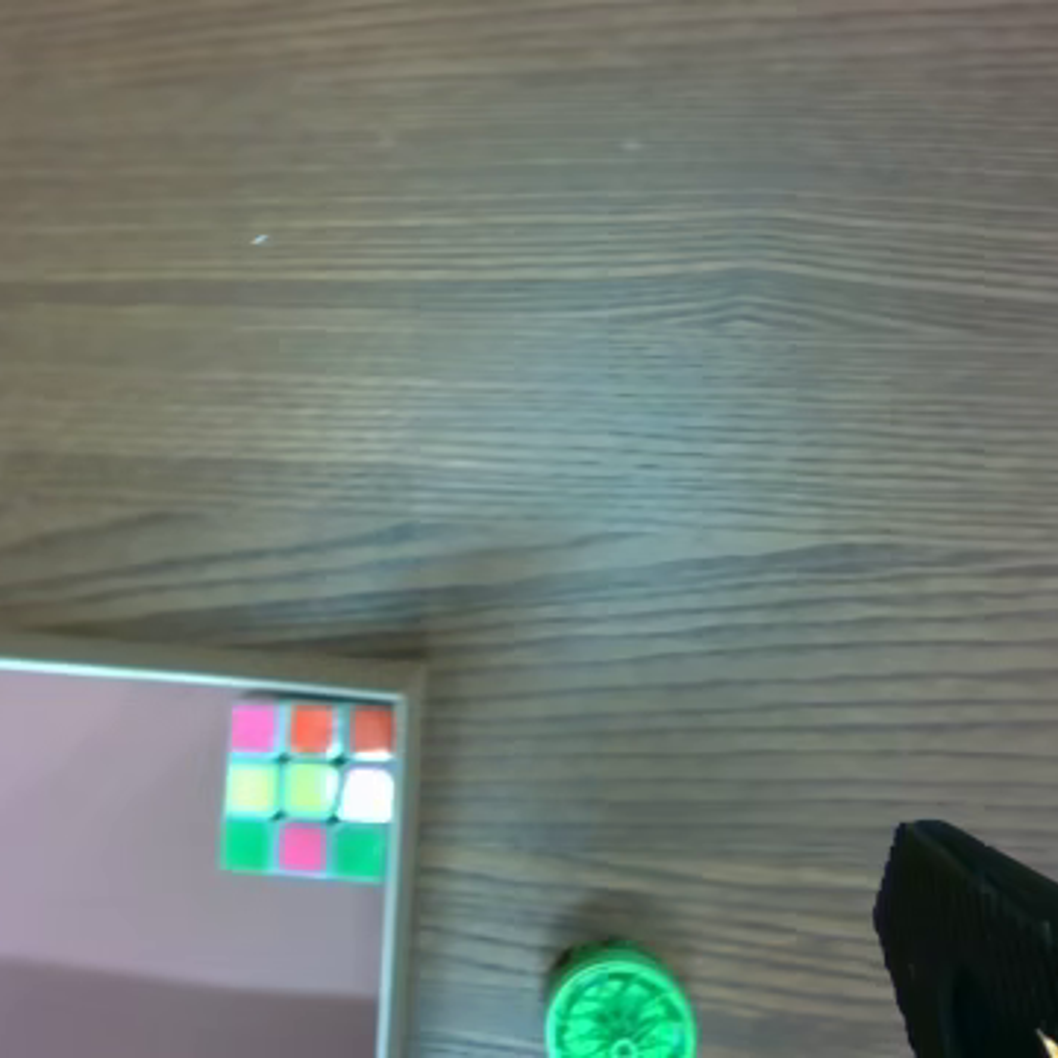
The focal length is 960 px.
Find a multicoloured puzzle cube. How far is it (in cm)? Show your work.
Position in the image: (312, 747)
Opposite edges: (304, 878), (317, 702)
Apparent size = sqrt((317 - 304)**2 + (878 - 702)**2) = 176 px
True size ~ 5.6 cm
Distance from the camera = focal length * true size / apparent size = 960 * 5.6 / 176 = 30.5 cm
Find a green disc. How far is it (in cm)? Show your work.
Position in the image: (618, 1015)
Opposite edges: (551, 1000), (686, 1000)
Apparent size = 686 - 551 = 135 px
True size ~ 4.6 cm
Distance from the camera = focal length * true size / apparent size = 960 * 4.6 / 135 = 32.7 cm
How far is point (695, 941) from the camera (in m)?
0.347
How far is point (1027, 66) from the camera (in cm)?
35.0
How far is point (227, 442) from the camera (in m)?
0.374
